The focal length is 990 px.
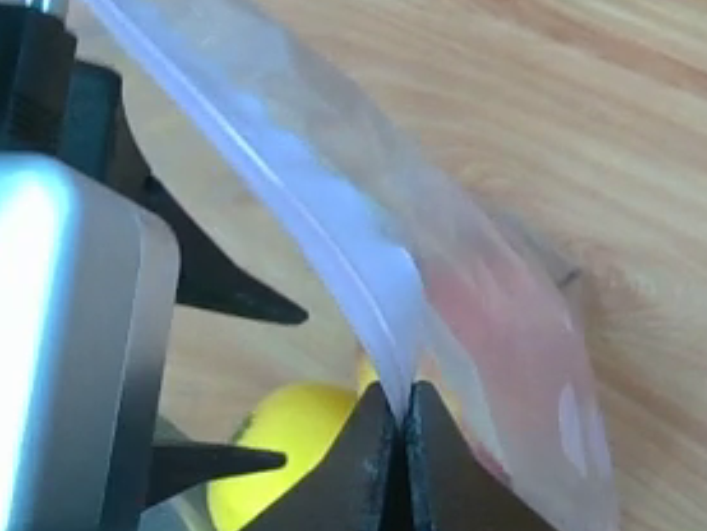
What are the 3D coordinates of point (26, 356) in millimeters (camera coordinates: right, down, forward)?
(-30, 8, 91)

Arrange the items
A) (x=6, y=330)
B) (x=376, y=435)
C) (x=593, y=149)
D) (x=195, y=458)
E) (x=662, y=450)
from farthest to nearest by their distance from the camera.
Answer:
(x=593, y=149) > (x=662, y=450) > (x=195, y=458) > (x=376, y=435) > (x=6, y=330)

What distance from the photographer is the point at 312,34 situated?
531mm

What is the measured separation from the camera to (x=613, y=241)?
17.18 inches

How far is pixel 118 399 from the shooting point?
4.12 inches

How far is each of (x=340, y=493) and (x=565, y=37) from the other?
1.354 feet

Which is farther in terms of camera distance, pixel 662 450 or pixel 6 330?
pixel 662 450

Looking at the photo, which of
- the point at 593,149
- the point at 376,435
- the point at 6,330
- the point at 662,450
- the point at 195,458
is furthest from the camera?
the point at 593,149

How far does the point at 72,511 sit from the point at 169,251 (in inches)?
1.20

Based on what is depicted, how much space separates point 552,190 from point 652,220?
0.158ft

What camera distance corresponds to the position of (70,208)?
94mm

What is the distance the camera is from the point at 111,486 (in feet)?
0.344

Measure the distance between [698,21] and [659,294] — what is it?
0.134 m

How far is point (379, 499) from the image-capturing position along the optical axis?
3.94 inches

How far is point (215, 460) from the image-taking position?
0.730 feet

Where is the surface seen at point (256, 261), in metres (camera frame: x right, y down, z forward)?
(-0.048, -0.002, 0.498)

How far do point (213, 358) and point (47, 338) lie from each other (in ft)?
1.321

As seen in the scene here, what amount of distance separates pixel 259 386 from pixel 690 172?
0.223 metres

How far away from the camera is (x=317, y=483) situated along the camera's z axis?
0.104 metres

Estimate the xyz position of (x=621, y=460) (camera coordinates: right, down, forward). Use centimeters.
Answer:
(11.2, 8.2, 40.5)

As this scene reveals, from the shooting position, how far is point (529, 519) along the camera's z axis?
0.303 feet

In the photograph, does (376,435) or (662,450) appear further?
(662,450)
